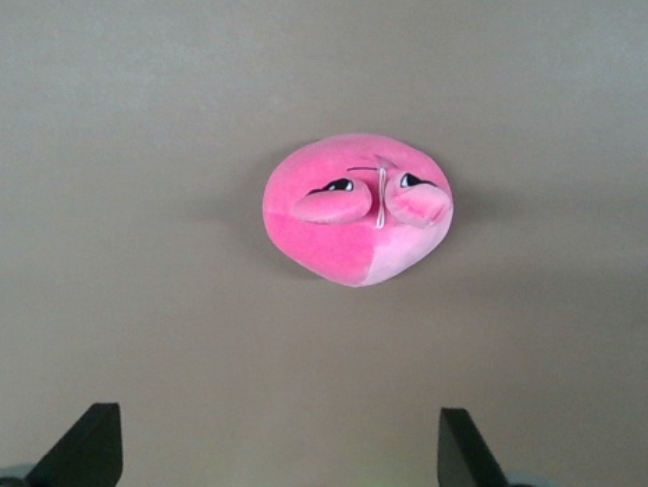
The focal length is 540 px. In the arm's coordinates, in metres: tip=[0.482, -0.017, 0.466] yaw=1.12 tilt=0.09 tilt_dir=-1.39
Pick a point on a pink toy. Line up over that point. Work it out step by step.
Pink toy: at (358, 205)
Where the gripper would land: (330, 255)
Gap right in the image ~ 0.026 m
Gap up in the image ~ 0.050 m
Image right, in the arm's axes = (cos(yaw), sin(yaw)) = (cos(1.12), sin(1.12)) = (0.436, 0.900)
Image up, in the arm's axes = (-sin(yaw), cos(yaw)) = (-0.900, 0.436)
Move = gap right * image right + gap up * image up = 0.026 * (0.436, 0.900) + 0.050 * (-0.900, 0.436) = (-0.034, 0.045) m
Target = tip + move = (0.482, -0.017) + (-0.034, 0.045) = (0.448, 0.028) m
Length of the move = sqrt((-0.034)**2 + 0.045**2) = 0.056 m
Already lined up (within 0.02 m)? 0.056 >= 0.02, so no
